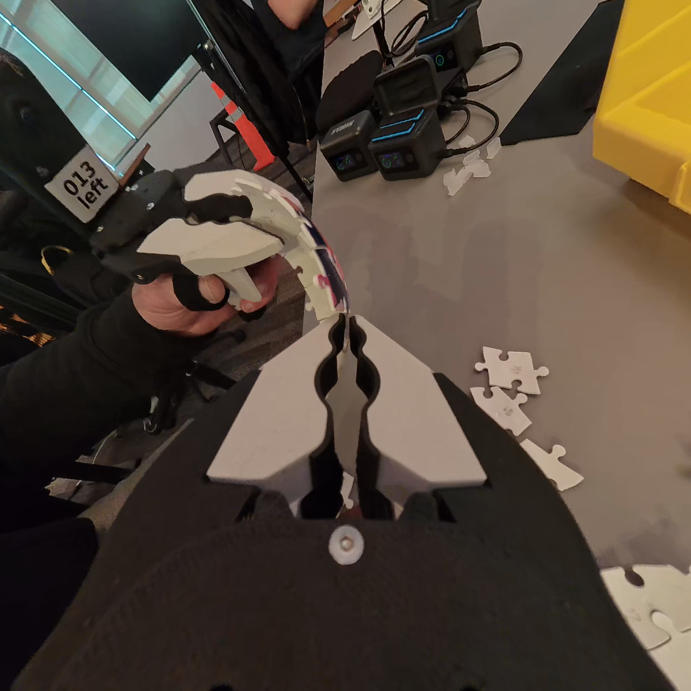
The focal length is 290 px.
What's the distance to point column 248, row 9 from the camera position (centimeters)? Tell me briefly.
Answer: Along the camera's viewing axis, point column 248, row 9 is 133.0 cm out.
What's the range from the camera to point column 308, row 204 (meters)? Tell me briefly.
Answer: In this image, the depth of point column 308, row 204 is roughly 2.058 m.
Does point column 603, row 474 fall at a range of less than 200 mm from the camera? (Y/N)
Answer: Y
